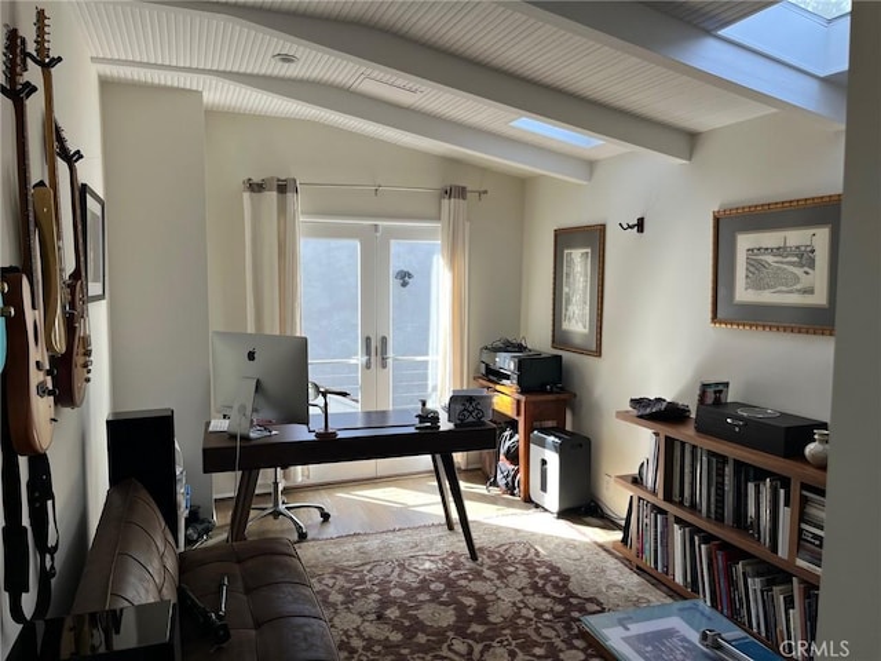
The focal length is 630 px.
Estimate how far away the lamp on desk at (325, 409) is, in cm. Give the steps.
Endpoints: (331, 388), (331, 438)
Actual size ≈ 25.6 cm
Size in the image = 438 − 388 = 50 px
Depth = focal length × actual size ÷ size in the image = 630 × 25.6 ÷ 50 = 322.6 cm
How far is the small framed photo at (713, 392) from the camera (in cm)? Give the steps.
Endpoints: (698, 392), (728, 392)
Actual size ≈ 14.5 cm
Size in the image = 728 − 698 = 30 px
Depth = focal length × actual size ÷ size in the image = 630 × 14.5 ÷ 30 = 304.5 cm
